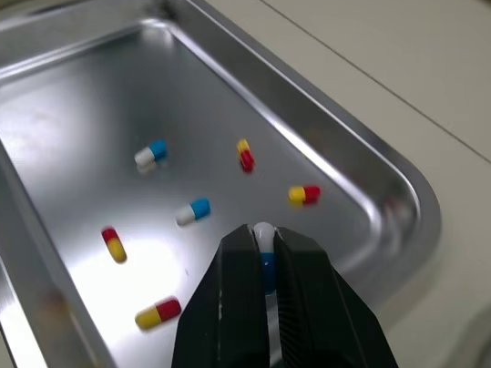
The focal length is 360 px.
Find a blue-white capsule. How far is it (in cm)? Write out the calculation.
Location: (192, 212)
Endpoints: (176, 218), (208, 204)
Apparent size = √((208 - 176)² + (218 - 204)²) = 35 px
Actual size ≈ 2.1 cm
Depth = focal length · actual size / apparent size = 360 · 2.1 / 35 = 21.6 cm
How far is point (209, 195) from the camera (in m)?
0.22
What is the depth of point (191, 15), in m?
0.29
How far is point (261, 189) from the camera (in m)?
0.22
